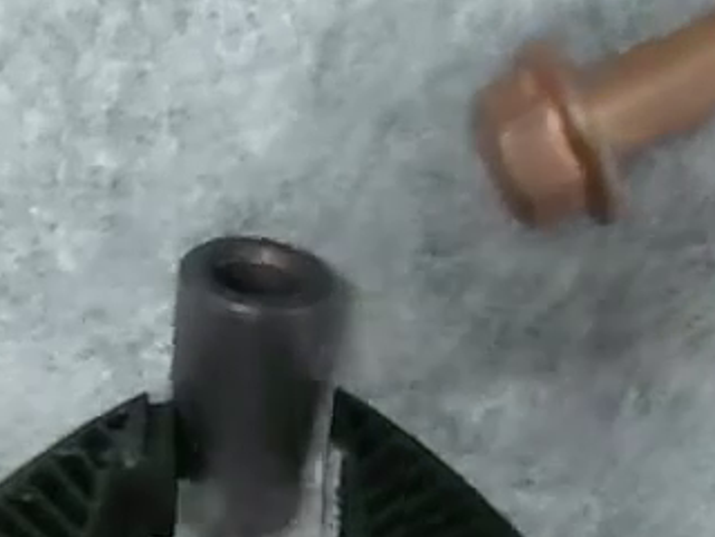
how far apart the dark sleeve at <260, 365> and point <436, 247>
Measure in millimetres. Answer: Approximately 27 millimetres
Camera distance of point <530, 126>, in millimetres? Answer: Approximately 105 millimetres
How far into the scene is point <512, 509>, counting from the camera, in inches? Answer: Approximately 5.6 inches
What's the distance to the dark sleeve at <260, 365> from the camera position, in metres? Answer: Approximately 0.110 metres
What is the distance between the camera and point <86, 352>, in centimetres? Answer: Approximately 12.6 centimetres
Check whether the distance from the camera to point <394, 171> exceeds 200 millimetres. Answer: No
